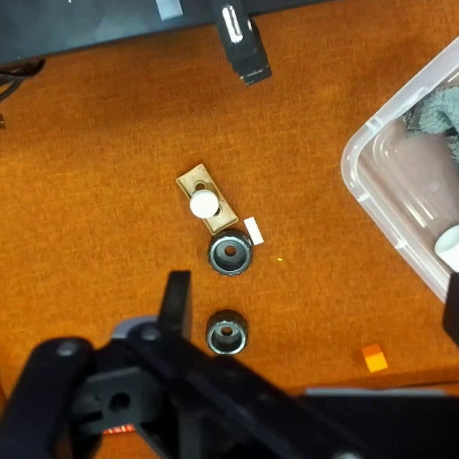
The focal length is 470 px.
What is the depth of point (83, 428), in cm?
11.0
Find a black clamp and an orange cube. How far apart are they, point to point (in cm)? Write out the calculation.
Black clamp: at (243, 44), depth: about 24.6 cm
Orange cube: at (375, 358), depth: about 66.7 cm
Gap across the image: about 34.1 cm
Depth gap = 66.7 - 24.6 = 42.1 cm
Total distance = sqrt(gap across the image^2 + depth gap^2) = sqrt(34.1^2 + 42.1^2) = 54.2 cm
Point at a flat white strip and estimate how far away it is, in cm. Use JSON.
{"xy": [254, 231], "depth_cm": 63.3}
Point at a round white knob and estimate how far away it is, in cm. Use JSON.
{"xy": [204, 204], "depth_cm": 60.0}
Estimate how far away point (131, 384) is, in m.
0.113
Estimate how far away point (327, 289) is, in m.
0.655
